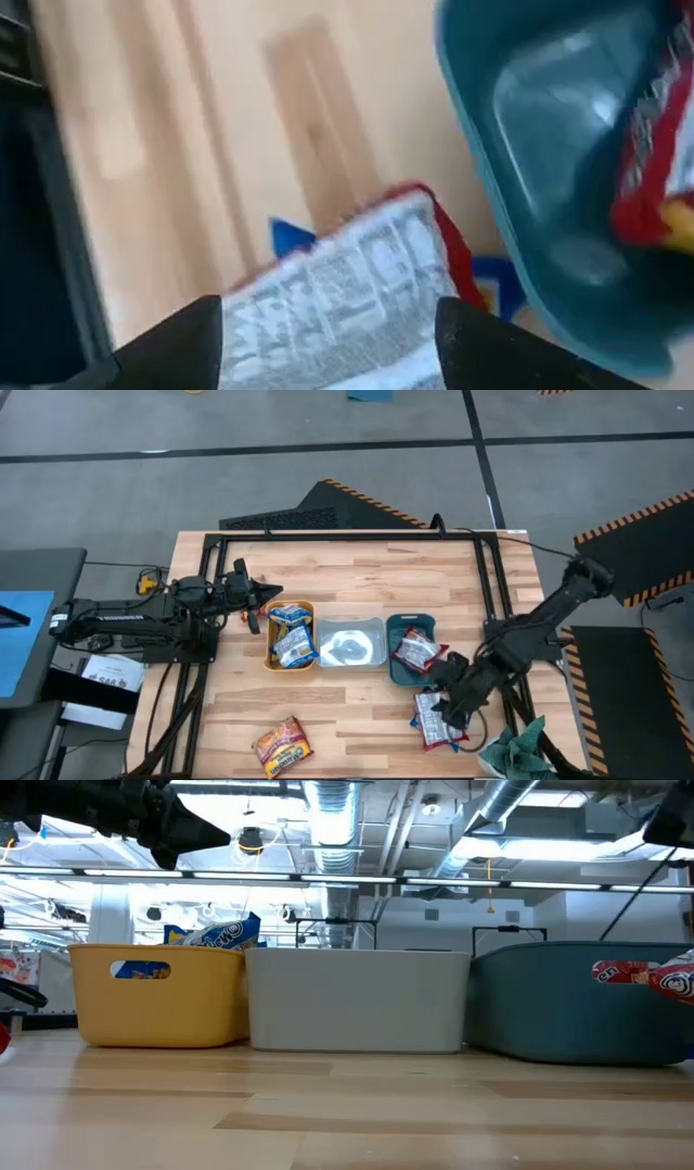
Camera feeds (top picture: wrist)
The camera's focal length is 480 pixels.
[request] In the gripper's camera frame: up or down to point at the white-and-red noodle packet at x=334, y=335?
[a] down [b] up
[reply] [a]
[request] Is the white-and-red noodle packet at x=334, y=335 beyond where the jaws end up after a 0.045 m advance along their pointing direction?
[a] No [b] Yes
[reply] [b]
